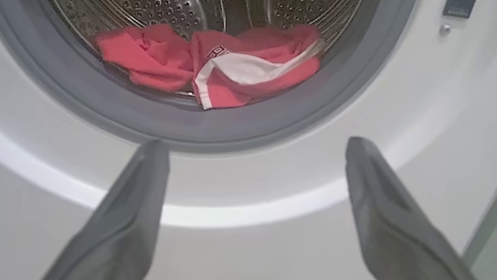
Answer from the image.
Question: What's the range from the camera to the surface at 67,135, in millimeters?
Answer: The surface at 67,135 sits about 431 millimeters away.

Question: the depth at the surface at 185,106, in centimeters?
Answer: Looks like 46.6 centimeters.

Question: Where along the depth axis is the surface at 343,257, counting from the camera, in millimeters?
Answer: 500 millimeters from the camera.

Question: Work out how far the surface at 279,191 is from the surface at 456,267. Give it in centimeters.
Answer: ~39.7 centimeters

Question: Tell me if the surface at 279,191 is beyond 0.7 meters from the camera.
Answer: No

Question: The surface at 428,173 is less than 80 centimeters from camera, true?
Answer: Yes

